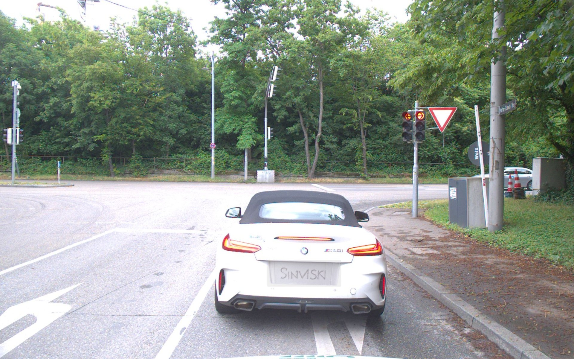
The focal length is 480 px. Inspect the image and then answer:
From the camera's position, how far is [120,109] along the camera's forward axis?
38.1 meters

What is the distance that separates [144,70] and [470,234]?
31957mm

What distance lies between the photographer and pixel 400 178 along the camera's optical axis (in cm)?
4064

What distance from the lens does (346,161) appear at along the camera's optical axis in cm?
4141

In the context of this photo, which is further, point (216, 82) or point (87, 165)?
point (216, 82)

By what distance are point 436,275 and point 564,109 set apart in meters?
14.2

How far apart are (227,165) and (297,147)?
6.47 metres

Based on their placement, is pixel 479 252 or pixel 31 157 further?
pixel 31 157

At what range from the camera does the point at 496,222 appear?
11.0 meters

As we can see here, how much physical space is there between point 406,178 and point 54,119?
2990 cm

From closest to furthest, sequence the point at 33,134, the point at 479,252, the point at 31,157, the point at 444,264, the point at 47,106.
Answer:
the point at 444,264, the point at 479,252, the point at 47,106, the point at 31,157, the point at 33,134

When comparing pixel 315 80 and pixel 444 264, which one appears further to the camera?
pixel 315 80

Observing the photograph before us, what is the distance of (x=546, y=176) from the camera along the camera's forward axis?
63.9ft

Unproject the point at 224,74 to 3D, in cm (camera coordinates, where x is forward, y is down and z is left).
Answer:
(4049, -812, 564)

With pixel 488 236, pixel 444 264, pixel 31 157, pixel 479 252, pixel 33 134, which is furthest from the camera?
pixel 33 134

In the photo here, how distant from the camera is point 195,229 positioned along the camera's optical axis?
12.4m

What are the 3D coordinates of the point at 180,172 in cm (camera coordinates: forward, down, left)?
(4043, -33, 930)

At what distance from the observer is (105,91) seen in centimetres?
3559

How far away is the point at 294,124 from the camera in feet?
148

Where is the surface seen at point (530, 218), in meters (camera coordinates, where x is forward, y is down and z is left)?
(12.90, 1.06, -6.38)

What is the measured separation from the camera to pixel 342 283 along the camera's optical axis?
15.1 feet

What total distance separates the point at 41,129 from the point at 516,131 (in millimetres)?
45932

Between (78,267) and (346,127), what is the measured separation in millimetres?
37061
